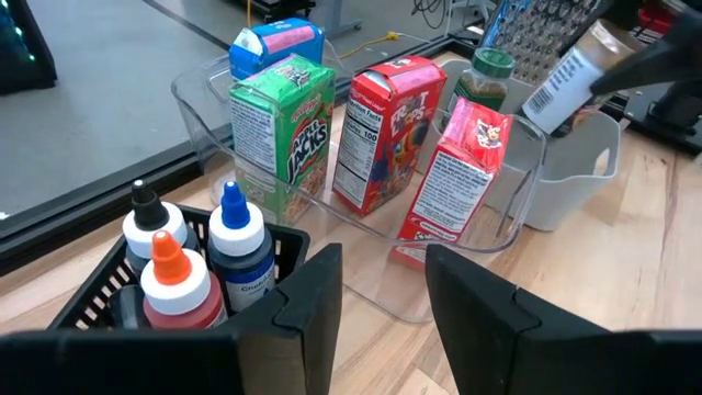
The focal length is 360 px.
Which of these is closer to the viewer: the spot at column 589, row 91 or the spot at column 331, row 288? The spot at column 331, row 288.
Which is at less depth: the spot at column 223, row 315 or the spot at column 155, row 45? The spot at column 223, row 315.
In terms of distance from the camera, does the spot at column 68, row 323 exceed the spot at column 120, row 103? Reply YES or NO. NO.
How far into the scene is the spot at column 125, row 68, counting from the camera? 2111 mm.
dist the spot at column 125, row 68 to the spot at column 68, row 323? 2443 mm.
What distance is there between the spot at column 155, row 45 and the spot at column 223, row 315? 2756 mm.
